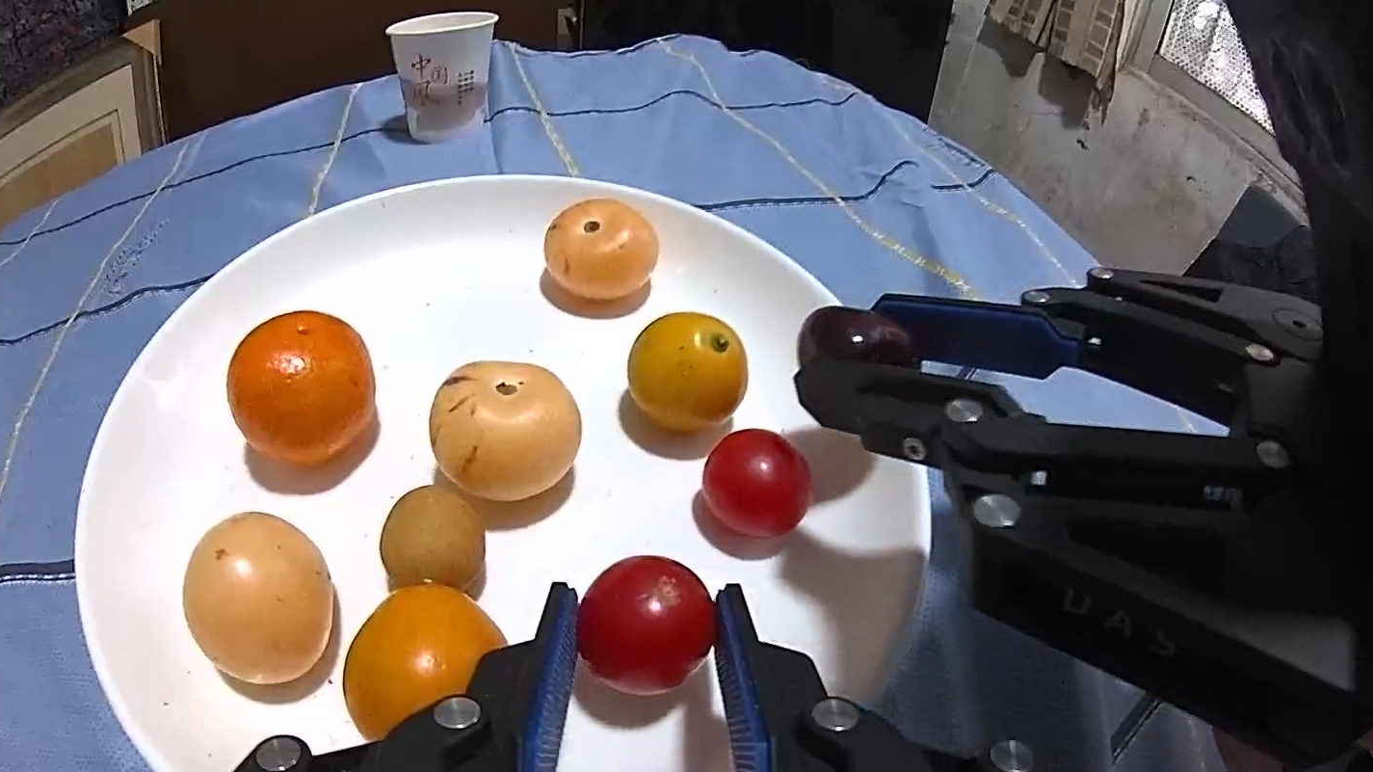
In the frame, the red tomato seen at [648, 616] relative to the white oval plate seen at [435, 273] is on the right.
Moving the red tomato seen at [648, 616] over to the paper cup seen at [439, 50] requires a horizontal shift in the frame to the left.
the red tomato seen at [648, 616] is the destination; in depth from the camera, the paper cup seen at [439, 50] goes closer
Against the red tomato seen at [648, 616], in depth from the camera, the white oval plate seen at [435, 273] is farther.
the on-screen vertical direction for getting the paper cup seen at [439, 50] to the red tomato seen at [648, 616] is down
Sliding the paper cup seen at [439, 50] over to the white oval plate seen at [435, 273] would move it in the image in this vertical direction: down.
